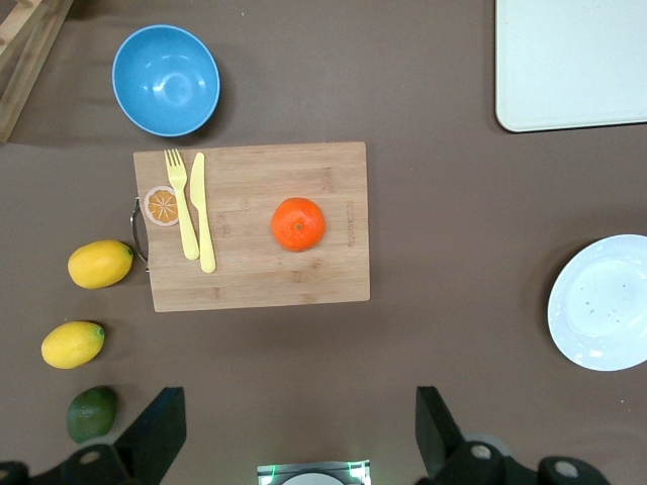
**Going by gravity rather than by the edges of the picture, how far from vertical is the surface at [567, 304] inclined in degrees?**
72

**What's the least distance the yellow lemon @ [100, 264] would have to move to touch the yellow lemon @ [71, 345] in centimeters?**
6.2

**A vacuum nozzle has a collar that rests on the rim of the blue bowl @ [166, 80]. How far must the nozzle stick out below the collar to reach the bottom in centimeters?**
4.0

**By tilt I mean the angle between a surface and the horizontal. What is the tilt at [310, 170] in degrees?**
1

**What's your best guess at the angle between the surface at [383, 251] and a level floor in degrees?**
0

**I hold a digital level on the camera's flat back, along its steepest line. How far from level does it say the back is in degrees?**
10

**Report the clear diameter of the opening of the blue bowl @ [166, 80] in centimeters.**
12.3

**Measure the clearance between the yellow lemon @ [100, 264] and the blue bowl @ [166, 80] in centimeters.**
16.0

